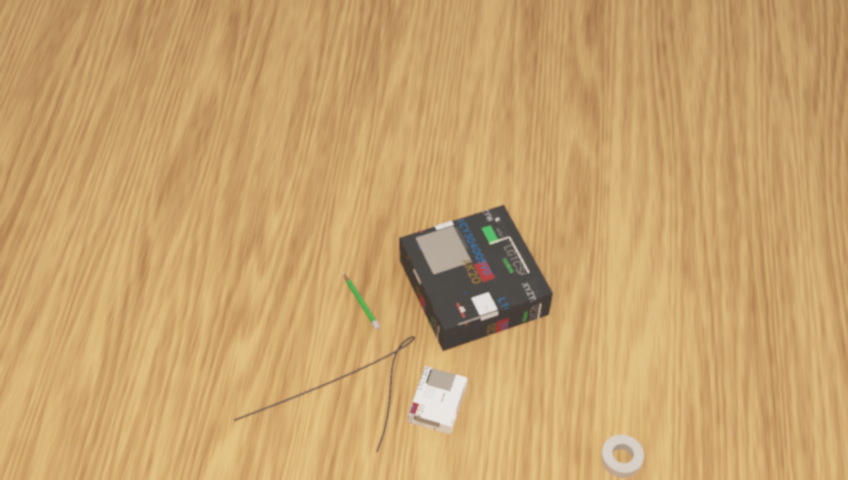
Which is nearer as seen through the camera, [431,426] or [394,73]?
[431,426]

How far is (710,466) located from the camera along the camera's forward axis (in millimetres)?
1791

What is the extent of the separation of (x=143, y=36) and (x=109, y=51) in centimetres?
7.1

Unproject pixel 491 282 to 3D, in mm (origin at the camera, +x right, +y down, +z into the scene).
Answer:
(106, 67, 1899)

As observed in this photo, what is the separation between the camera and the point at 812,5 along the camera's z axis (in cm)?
237.3

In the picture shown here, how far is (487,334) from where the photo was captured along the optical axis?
1912 millimetres

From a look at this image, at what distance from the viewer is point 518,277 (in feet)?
6.249

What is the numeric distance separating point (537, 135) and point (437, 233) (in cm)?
33.2

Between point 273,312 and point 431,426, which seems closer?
point 431,426

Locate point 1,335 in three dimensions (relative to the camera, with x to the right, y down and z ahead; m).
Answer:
(-0.669, 0.151, 1.907)

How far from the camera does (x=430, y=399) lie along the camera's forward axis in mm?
1820

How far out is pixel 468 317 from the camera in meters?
1.860

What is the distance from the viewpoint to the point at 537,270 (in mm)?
1913

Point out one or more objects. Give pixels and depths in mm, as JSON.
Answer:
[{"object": "box", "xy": [474, 277], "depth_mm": 1904}]

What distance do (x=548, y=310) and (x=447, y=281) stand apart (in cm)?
17.2

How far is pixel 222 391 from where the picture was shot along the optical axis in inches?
72.99

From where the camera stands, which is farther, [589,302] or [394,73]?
[394,73]

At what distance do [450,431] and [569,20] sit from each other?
922 millimetres
